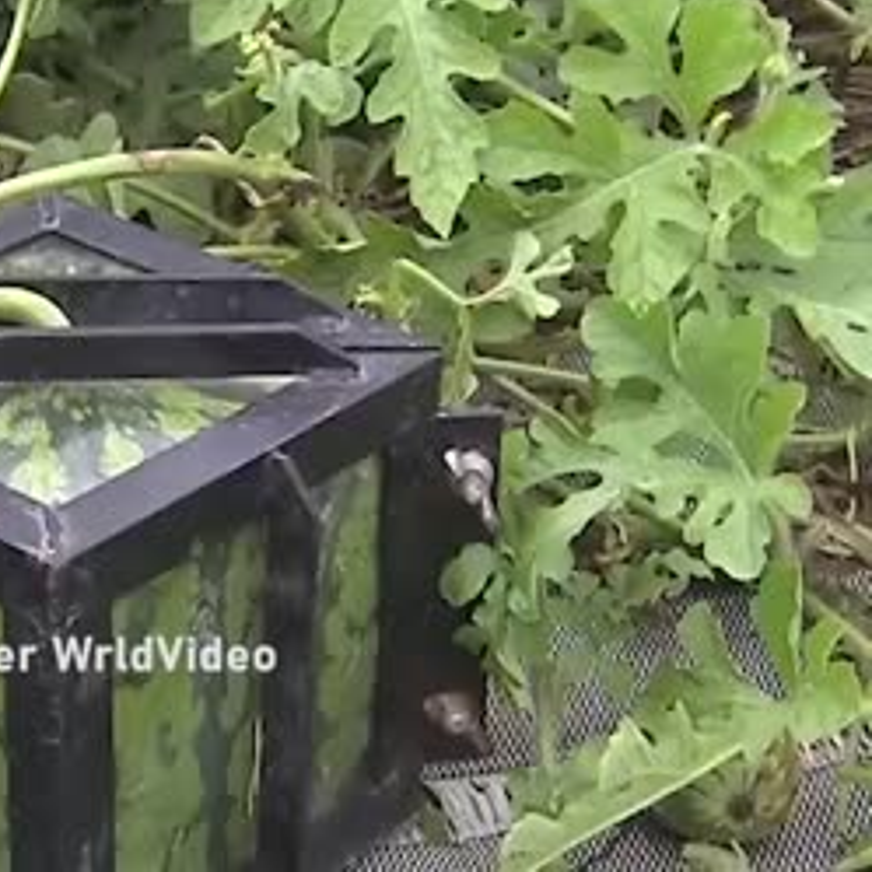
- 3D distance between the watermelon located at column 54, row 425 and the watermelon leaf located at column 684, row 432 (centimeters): 22.2
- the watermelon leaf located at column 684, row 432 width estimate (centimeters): 9.1
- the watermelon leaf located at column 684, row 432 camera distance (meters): 1.575
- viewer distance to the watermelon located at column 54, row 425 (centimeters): 146.8
